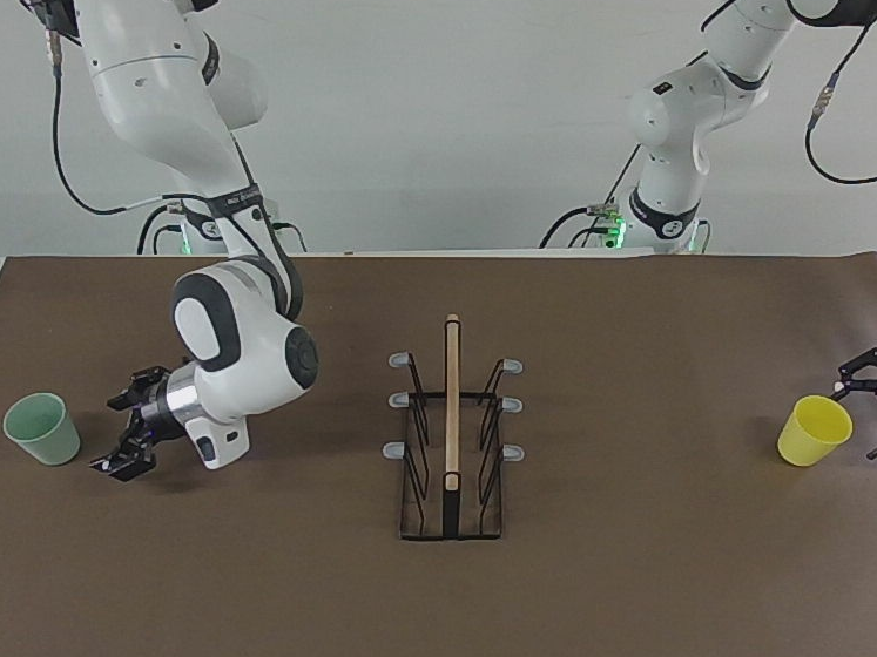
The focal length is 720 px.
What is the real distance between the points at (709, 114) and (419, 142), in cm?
82.8
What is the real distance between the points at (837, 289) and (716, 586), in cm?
61.5
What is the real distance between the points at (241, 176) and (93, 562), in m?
0.518
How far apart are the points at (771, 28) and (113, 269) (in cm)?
106.4
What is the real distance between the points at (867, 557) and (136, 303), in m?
1.137
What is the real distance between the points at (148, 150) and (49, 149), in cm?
122.0
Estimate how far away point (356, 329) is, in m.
1.150
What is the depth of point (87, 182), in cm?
183.1
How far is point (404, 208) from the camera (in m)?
1.945
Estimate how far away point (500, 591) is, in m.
0.905
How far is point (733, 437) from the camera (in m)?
1.041
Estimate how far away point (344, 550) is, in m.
0.932
